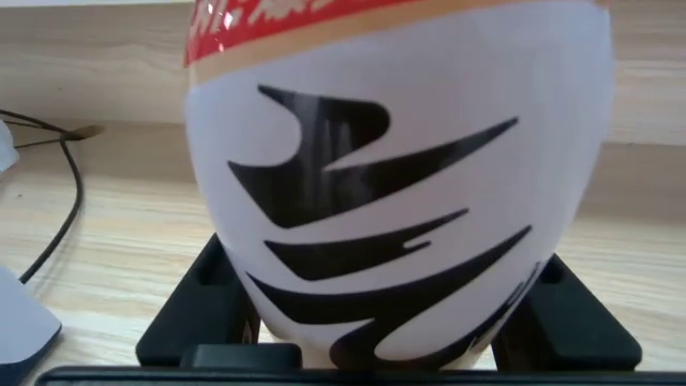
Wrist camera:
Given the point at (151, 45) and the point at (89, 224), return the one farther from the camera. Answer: The point at (151, 45).
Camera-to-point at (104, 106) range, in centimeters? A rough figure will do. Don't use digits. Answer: Forty-eight centimetres.
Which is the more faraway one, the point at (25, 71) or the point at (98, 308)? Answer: The point at (25, 71).
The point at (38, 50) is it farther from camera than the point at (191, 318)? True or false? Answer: True.
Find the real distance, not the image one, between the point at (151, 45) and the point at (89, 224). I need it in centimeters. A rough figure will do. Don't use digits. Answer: Twenty-three centimetres.
